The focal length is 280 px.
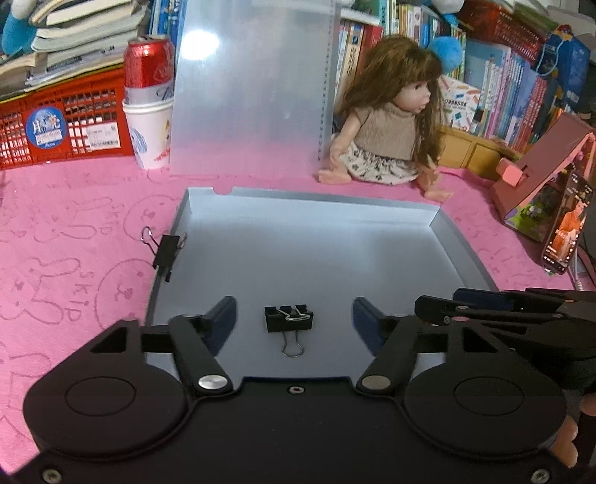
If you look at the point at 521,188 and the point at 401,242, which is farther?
the point at 521,188

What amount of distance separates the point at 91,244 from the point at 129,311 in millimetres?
100

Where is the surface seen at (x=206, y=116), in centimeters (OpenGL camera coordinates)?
(-11.8, 15.6, -33.0)

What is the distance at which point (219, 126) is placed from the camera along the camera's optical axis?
0.340m

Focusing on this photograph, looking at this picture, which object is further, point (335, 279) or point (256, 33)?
point (256, 33)

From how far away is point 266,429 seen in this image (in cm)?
4.5

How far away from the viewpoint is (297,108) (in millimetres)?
362

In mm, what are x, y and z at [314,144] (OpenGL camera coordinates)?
(25, 129, -381)

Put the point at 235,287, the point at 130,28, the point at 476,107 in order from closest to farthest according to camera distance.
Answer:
the point at 235,287, the point at 130,28, the point at 476,107

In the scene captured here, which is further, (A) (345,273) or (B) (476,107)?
(B) (476,107)

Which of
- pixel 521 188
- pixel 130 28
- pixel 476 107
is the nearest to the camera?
pixel 130 28

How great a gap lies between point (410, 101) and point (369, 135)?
83 mm

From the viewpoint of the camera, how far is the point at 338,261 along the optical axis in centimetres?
26.3

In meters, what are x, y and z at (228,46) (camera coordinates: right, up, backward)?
(-0.092, 0.255, -0.306)

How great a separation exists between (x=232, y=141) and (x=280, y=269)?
20.1cm

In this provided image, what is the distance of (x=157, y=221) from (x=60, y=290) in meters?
0.129

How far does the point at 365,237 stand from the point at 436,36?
45.2 cm

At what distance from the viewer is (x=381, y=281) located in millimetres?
253

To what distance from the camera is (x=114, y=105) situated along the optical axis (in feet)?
1.040

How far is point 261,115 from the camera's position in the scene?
35.2 centimetres

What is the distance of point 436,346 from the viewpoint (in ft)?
0.267

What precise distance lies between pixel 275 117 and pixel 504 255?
39.2 cm

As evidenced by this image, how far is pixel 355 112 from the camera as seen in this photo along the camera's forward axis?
1.228 feet
